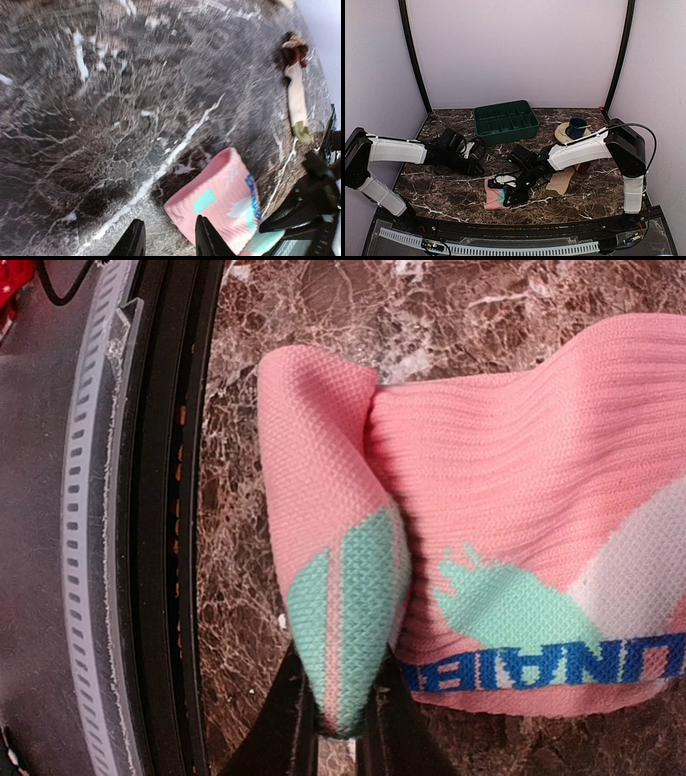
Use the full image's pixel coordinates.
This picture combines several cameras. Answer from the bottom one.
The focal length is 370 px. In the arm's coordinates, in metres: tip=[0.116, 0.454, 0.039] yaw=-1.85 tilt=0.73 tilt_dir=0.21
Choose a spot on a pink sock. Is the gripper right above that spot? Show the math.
Pink sock: pixel (514, 475)
Spot straight below the gripper: (375, 621)
Error right in the image ≈ 0.039 m
Error up in the image ≈ 0.039 m
Image right, in the arm's axes = (cos(yaw), sin(yaw)) = (cos(-1.85), sin(-1.85)) = (-0.276, -0.961)
Image up, in the arm's axes = (-sin(yaw), cos(yaw)) = (0.961, -0.276)
Move = error right × image right + error up × image up = 0.039 × (-0.276, -0.961) + 0.039 × (0.961, -0.276) = (0.027, -0.048) m
Target = tip + move = (0.116, 0.454) + (0.027, -0.048) = (0.143, 0.406) m
Length of the move = √(0.027² + (-0.048)²) = 0.055 m
Lined up (within 0.02 m)? 0.055 ≥ 0.02, so no
